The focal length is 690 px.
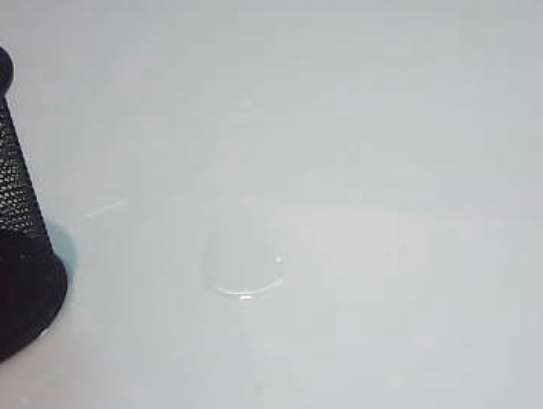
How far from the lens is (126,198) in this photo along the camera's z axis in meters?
0.355

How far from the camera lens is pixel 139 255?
12.56 inches

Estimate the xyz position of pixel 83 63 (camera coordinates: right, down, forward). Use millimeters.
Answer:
(-123, -93, 480)

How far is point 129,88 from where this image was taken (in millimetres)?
450

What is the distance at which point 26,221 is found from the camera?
0.274 metres

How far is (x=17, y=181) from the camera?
263mm

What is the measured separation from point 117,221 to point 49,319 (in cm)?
6.7

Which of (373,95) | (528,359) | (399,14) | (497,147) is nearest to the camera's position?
(528,359)

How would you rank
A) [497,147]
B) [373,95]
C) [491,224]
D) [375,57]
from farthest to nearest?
[375,57] → [373,95] → [497,147] → [491,224]

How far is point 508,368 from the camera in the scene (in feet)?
0.840

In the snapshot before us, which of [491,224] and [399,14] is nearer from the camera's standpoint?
[491,224]

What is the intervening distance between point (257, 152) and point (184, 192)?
5.1 centimetres

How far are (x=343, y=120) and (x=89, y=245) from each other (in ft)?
0.544

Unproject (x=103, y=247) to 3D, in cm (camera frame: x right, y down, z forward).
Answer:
(-7.6, 2.0, 32.5)

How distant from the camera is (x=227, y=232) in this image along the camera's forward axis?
330 millimetres

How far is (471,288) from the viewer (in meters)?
0.292

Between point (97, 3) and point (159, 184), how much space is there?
0.260 metres

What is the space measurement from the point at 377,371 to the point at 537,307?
78 millimetres

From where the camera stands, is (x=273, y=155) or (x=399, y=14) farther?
(x=399, y=14)

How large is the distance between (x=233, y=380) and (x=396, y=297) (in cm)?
7.8

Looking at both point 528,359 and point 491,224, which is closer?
point 528,359

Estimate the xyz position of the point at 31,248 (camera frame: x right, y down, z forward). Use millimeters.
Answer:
(-91, 17, 278)

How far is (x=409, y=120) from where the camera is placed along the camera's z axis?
0.410m
